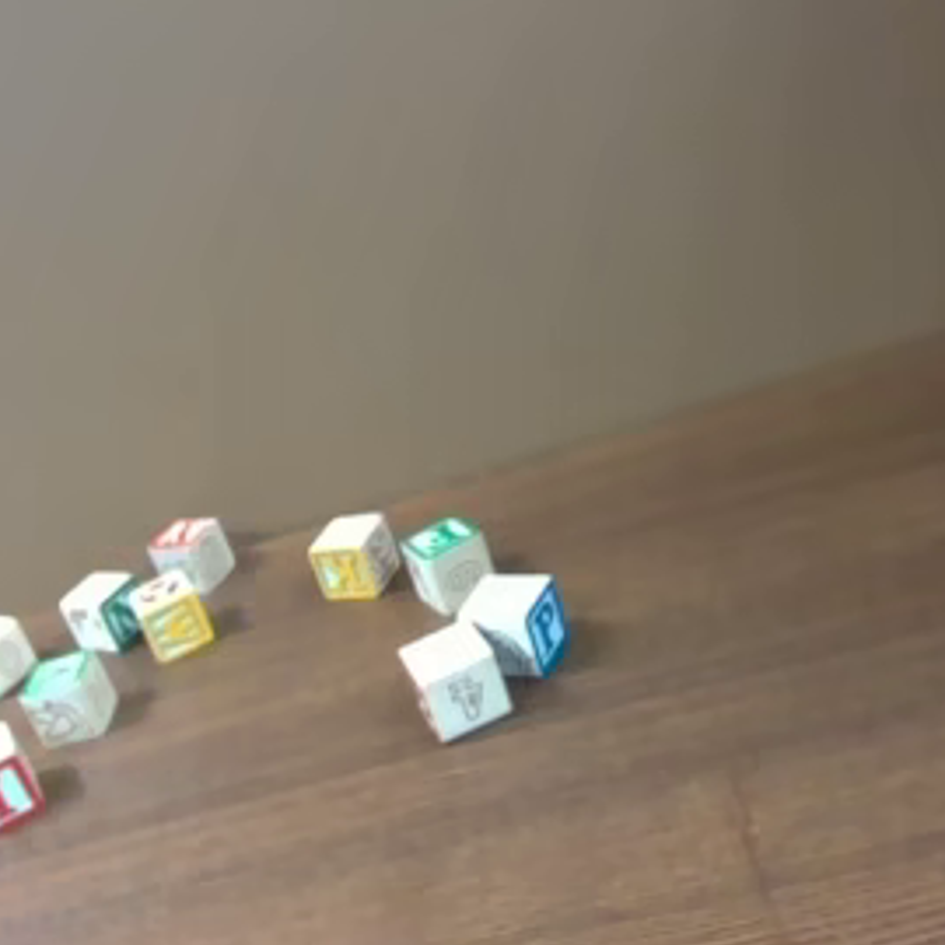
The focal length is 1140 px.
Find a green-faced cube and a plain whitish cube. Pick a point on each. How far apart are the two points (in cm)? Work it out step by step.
Green-faced cube: pixel (449, 558), depth ≈ 50.2 cm
Plain whitish cube: pixel (68, 698), depth ≈ 50.3 cm
Gap in the image plane ≈ 18.0 cm
Depth gap = 50.3 - 50.2 = 0.1 cm
Total distance = √(gap in the image plane² + depth gap²) = √(18.0² + 0.1²) = 18.0 cm
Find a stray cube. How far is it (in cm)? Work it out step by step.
Position in the image: (449, 663)
Opposite edges: (436, 631), (479, 727)
Size in the image = √((479 - 436)² + (727 - 631)²) = 105 px
True size ≈ 3.9 cm
Depth = focal length × true size / size in the image = 1140 × 3.9 / 105 = 42.3 cm
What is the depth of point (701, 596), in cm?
46.2
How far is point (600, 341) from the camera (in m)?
0.613
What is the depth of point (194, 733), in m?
0.489
